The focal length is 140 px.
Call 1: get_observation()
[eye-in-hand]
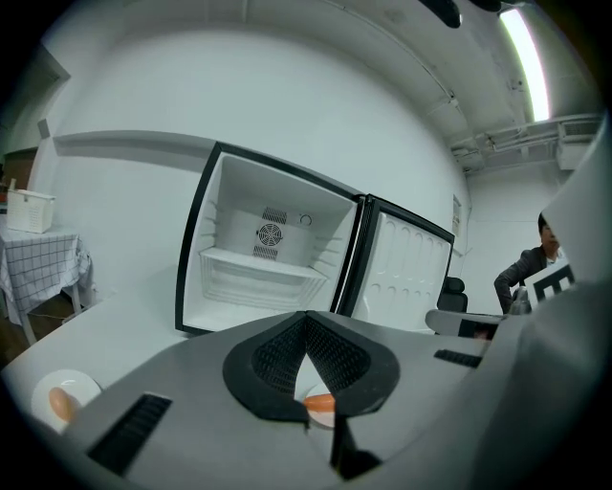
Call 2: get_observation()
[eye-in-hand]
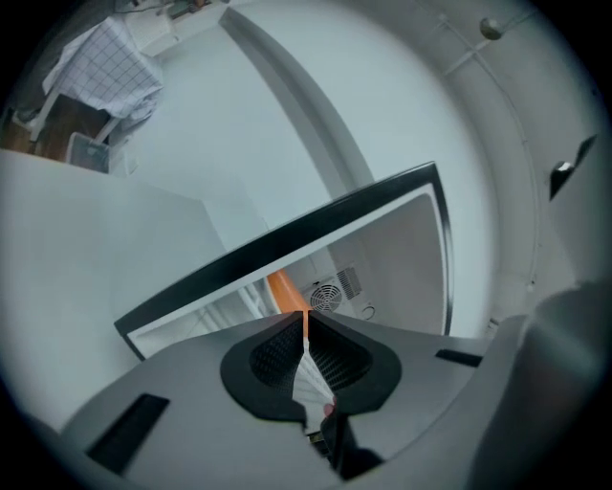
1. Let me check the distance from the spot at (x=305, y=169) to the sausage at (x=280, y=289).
61.4 cm
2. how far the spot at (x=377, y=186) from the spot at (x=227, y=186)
68.7 cm
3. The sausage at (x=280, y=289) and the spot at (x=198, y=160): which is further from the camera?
the spot at (x=198, y=160)
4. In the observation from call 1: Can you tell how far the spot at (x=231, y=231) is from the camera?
47.0 cm
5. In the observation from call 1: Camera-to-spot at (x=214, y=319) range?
31.2 cm
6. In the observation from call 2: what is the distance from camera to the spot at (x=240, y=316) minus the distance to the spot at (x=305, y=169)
-33.0 cm
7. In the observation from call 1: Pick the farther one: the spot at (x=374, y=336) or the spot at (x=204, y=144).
the spot at (x=204, y=144)
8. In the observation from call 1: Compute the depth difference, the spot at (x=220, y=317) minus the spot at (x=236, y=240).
-14.8 cm
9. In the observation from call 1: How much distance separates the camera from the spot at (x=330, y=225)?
47.8 cm
